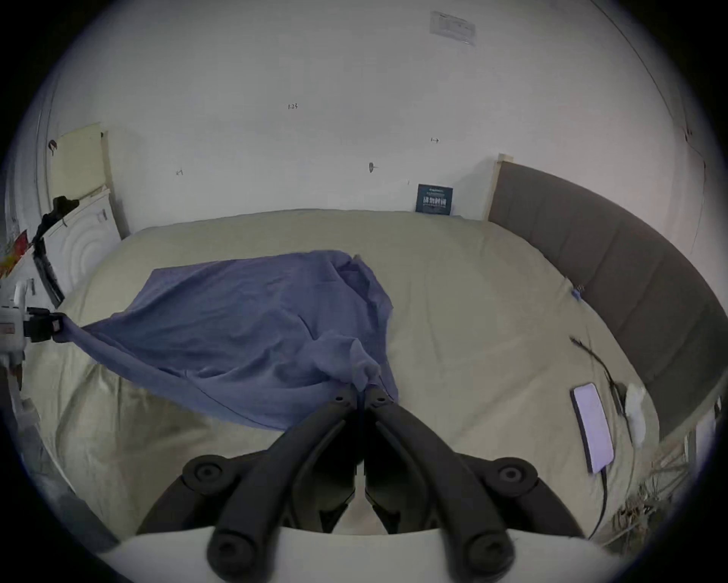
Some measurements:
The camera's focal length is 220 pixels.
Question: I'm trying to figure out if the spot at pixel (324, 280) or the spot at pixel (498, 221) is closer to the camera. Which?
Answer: the spot at pixel (324, 280)

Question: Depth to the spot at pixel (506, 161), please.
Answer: 0.702 metres

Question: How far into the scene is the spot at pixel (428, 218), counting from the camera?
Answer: 0.818 metres

